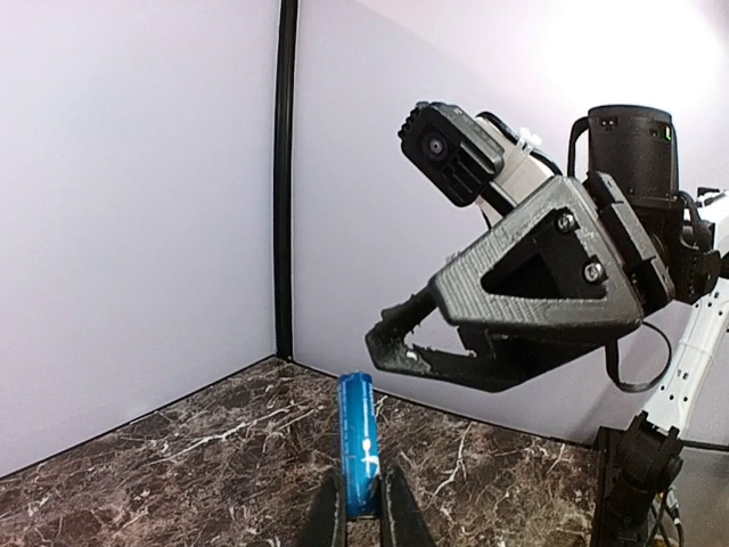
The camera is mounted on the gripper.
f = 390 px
Question: quick q: the spot at 463,25 under 200 millimeters from the cam?
Answer: no

Question: closer to camera: the spot at 341,98 or the spot at 122,378? Tell me briefly.
Answer: The spot at 122,378, by the look of it.

Question: What's the range from the camera to the spot at 40,75, in millimetres? Tell me briefly.
Answer: Estimated at 391 millimeters.

